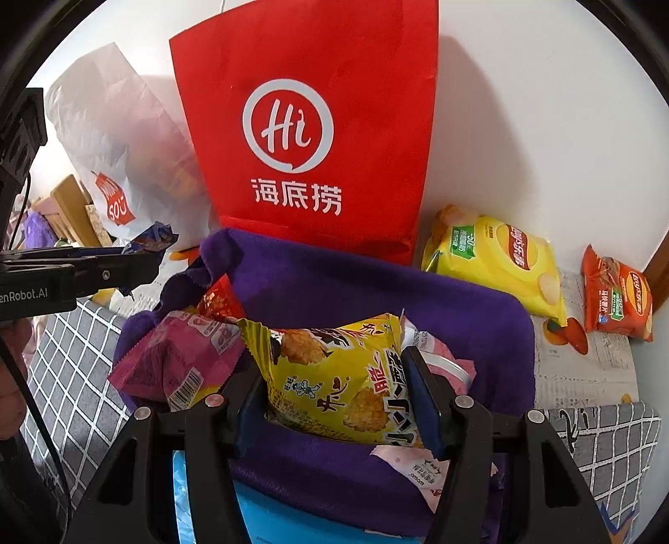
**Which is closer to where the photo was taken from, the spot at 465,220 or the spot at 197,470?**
The spot at 197,470

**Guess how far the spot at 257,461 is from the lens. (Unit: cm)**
14.8 cm

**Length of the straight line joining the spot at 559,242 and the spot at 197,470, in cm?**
41.7 cm

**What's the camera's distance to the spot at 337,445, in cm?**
15.8 cm

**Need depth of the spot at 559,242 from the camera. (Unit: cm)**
25.9 cm

